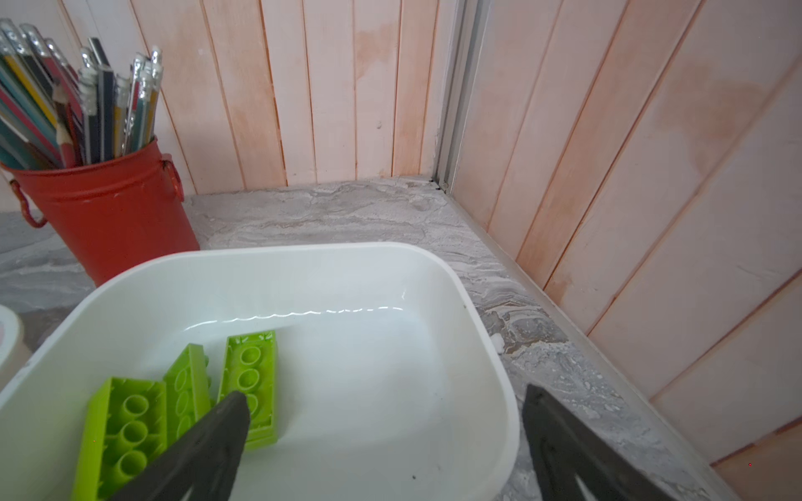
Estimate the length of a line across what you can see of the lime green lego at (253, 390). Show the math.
Actual size ≈ 3.3 cm
Edge pixels: (219, 390), (274, 390)
Size in pixels = 274 − 219 = 55 px
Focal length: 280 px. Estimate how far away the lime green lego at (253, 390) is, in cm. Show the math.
Depth = focal length × actual size ÷ size in pixels = 280 × 3.3 ÷ 55 = 16.8 cm
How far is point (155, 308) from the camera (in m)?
0.203
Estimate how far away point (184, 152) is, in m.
0.392
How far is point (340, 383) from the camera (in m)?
0.206
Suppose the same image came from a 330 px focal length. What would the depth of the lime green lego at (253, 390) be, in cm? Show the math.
Depth = focal length × actual size ÷ size in pixels = 330 × 3.3 ÷ 55 = 19.8 cm
